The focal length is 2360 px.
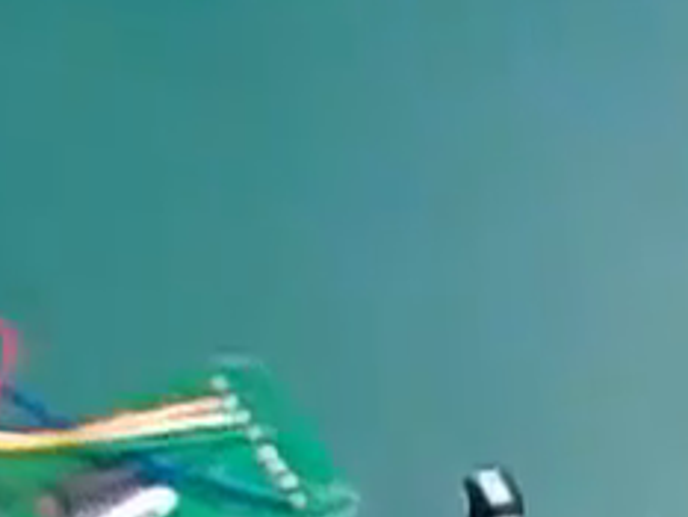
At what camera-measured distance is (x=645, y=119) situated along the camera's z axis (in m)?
0.78

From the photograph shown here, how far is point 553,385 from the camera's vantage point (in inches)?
34.91

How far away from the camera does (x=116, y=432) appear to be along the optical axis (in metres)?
0.43

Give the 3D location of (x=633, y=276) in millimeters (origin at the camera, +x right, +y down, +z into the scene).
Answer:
(99, 6, 807)

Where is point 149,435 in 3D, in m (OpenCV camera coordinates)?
(-0.034, 0.031, 0.426)

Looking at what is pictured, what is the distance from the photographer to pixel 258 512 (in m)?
0.42

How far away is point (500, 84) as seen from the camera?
2.563 feet

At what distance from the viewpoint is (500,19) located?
0.73m

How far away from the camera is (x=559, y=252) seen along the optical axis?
2.744ft

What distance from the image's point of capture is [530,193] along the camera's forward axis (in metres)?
0.83

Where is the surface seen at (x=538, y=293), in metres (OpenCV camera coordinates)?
(0.073, 0.014, 0.888)

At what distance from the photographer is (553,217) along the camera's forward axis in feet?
2.68
